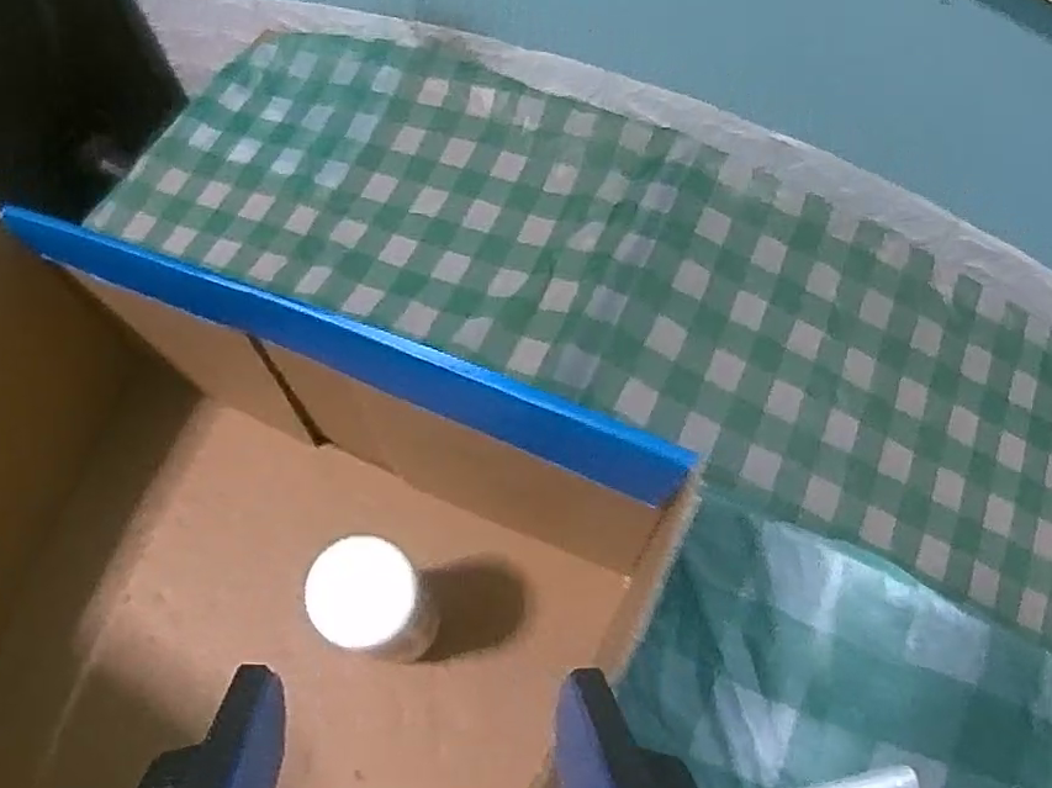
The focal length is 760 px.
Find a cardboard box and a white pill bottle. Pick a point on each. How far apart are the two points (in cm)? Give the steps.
Cardboard box: at (20, 491), depth ≈ 26.7 cm
White pill bottle: at (361, 611), depth ≈ 20.4 cm
Difference in the image plane ≈ 14.3 cm
Depth difference = 26.7 - 20.4 = 6.3 cm
Straight-line distance = √(difference in the image plane² + depth difference²) = √(14.3² + 6.3²) = 15.6 cm
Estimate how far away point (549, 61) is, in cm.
70.7
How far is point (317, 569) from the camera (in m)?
0.210
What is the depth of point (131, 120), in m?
1.041
